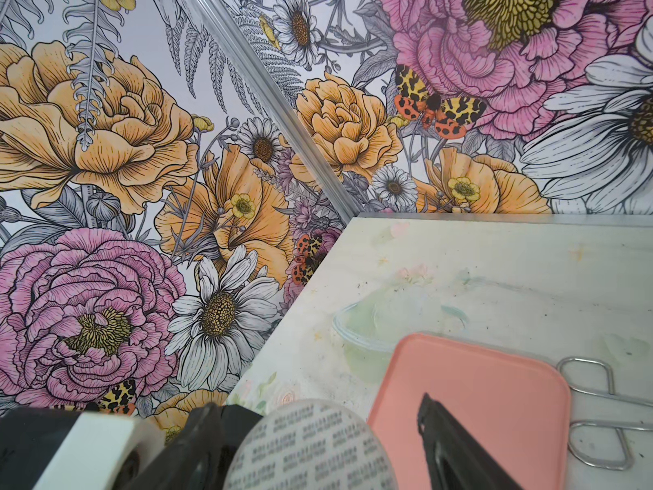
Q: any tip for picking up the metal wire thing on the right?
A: Close the fingers around one of its wire loops and lift gently.
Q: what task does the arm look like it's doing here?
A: Probably tabletop pick and place
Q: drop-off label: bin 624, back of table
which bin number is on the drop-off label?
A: bin 624
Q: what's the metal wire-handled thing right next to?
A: It's next to the flat pink board or tray.
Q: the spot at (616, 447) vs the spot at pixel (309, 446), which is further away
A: the spot at (616, 447)
